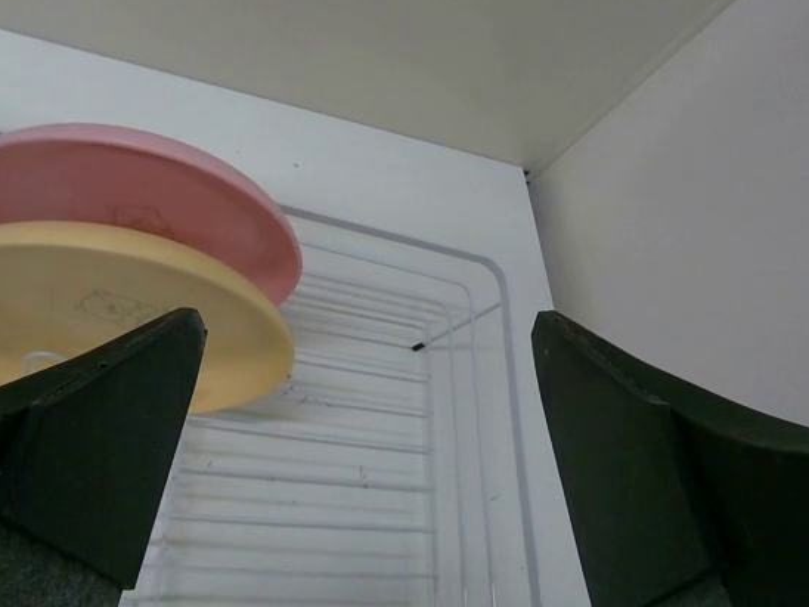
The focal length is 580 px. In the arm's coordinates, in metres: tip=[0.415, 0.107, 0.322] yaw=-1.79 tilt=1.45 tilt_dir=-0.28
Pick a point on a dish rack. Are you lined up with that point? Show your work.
Dish rack: pixel (363, 488)
Going straight down, the gripper lands at: (200, 500)
Gap right in the image ~ 0.119 m
Gap up in the image ~ 0.017 m
Image right, in the arm's axes = (cos(yaw), sin(yaw)) = (cos(-1.79), sin(-1.79)) = (-0.217, -0.976)
Image up, in the arm's axes = (-sin(yaw), cos(yaw)) = (0.976, -0.217)
Move = gap right * image right + gap up * image up = 0.119 * (-0.217, -0.976) + 0.017 * (0.976, -0.217) = (-0.009, -0.120) m
New position = tip + move = (0.415, 0.107) + (-0.009, -0.120) = (0.406, -0.013) m
Distance to move = sqrt((-0.009)**2 + (-0.120)**2) = 0.120 m
Lined up (within 0.02 m)? 0.120 >= 0.02, so no
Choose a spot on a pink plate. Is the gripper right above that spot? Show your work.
Pink plate: pixel (124, 177)
Going straight down, the gripper lands at: (200, 500)
Gap right in the image ~ -0.081 m
Gap up in the image ~ 0.121 m
Image right, in the arm's axes = (cos(yaw), sin(yaw)) = (cos(-1.79), sin(-1.79)) = (-0.217, -0.976)
Image up, in the arm's axes = (-sin(yaw), cos(yaw)) = (0.976, -0.217)
Move = gap right * image right + gap up * image up = -0.081 * (-0.217, -0.976) + 0.121 * (0.976, -0.217) = (0.136, 0.053) m
New position = tip + move = (0.415, 0.107) + (0.136, 0.053) = (0.551, 0.160) m
Distance to move = sqrt(0.136**2 + 0.053**2) = 0.146 m
Lined up (within 0.02 m)? 0.146 >= 0.02, so no
